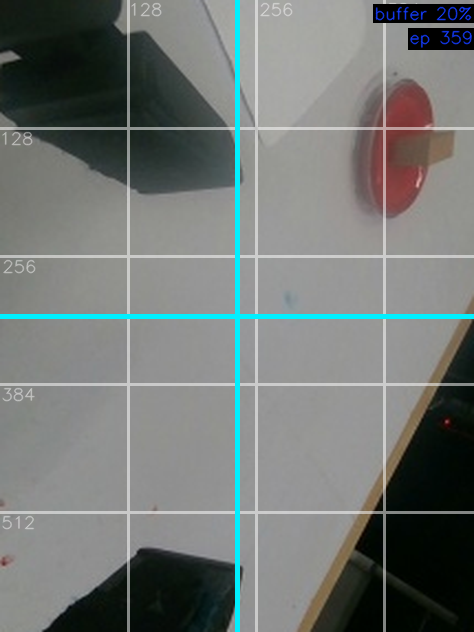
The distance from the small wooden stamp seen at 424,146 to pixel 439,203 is 0.144 m.
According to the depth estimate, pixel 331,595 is 1.586 m from the camera.
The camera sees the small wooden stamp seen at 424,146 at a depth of 0.270 m.
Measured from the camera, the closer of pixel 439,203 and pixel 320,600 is pixel 439,203.
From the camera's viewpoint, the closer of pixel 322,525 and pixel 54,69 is pixel 54,69.
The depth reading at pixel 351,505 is 0.423 m.
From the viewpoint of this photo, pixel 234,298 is 0.236 m away.
